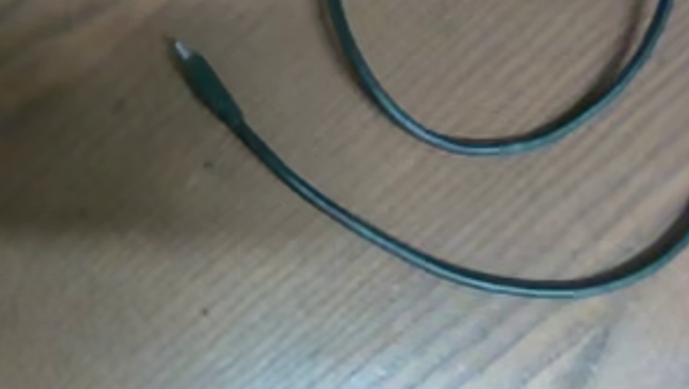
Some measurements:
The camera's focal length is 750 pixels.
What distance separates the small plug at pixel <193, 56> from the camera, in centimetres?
25.2 centimetres
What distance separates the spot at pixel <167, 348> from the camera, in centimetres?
23.8 centimetres
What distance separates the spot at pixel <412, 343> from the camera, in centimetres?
25.4 centimetres
